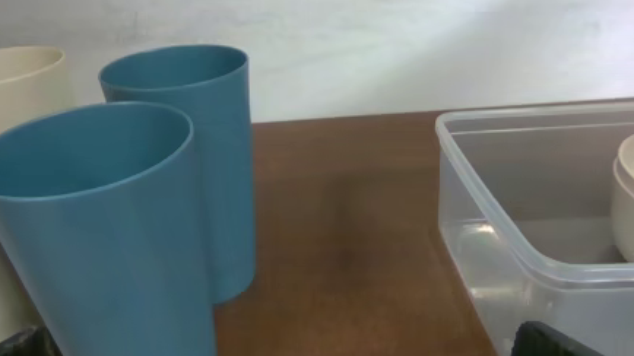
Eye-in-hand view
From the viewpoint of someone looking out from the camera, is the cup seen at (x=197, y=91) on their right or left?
left
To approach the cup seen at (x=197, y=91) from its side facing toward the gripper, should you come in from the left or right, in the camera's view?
right
